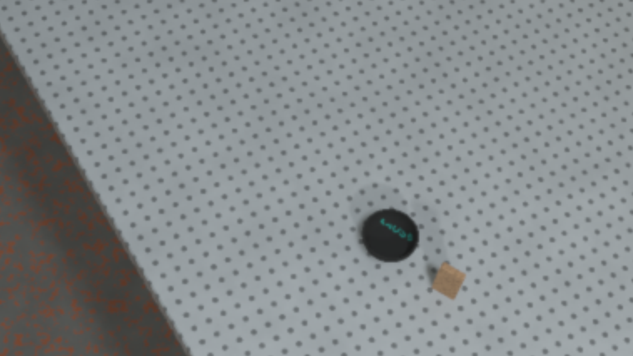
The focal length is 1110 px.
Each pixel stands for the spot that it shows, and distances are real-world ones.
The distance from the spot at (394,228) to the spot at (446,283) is 9 cm.
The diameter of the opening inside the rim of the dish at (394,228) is 5 cm.
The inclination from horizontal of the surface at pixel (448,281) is 89°.
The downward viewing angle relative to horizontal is 60°.
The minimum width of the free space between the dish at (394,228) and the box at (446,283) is 3 cm.
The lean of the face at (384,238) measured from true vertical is 90°.
